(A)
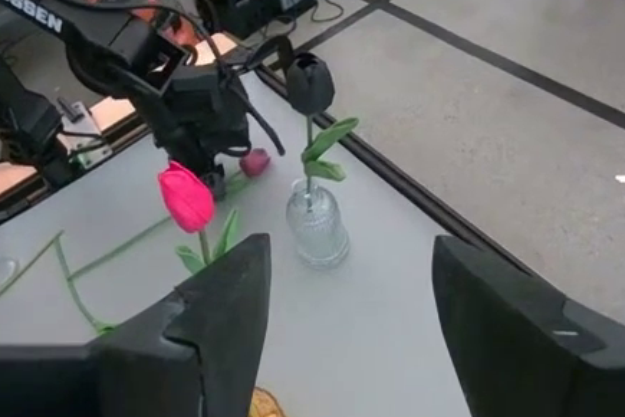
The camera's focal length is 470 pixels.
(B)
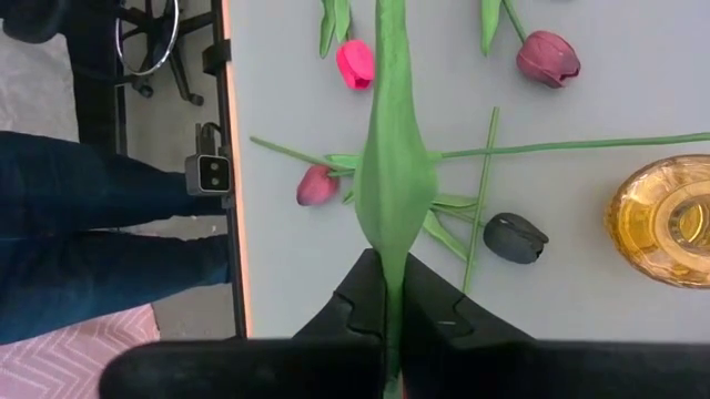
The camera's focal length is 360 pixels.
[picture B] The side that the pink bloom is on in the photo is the right.
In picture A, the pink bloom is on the left.
